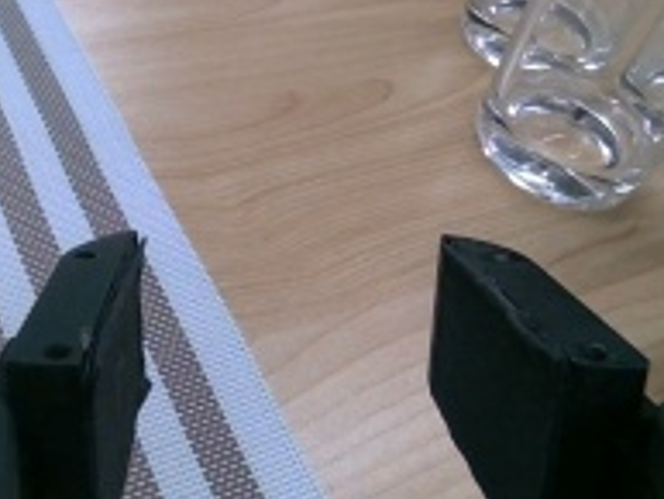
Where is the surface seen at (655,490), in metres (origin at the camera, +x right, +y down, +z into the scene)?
(0.028, 0.021, 0.071)

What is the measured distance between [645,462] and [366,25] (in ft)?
0.916

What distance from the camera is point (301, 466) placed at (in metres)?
0.185

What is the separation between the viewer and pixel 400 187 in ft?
0.868

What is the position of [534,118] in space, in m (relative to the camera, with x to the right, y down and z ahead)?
(0.068, -0.045, 0.268)

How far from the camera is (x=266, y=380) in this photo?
0.651ft

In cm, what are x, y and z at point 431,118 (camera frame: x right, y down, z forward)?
(3.7, -5.0, 29.6)

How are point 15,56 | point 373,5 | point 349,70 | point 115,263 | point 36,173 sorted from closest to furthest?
point 115,263 → point 36,173 → point 15,56 → point 349,70 → point 373,5

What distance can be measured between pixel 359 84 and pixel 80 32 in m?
0.109

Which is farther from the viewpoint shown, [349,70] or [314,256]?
[349,70]

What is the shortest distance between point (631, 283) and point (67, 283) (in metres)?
0.221

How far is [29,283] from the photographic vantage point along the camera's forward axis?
0.196 metres

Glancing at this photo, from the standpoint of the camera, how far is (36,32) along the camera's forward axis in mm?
266

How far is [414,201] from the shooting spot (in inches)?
10.29

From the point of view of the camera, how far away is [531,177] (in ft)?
0.910

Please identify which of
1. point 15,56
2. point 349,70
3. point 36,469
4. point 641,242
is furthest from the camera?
point 349,70

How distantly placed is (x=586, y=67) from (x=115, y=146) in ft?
0.498

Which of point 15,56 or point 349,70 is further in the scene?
point 349,70

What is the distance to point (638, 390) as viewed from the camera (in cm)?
7.6

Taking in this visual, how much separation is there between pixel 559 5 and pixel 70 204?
163 mm

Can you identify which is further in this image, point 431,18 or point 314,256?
point 431,18

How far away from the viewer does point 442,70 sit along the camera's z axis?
31.9 cm
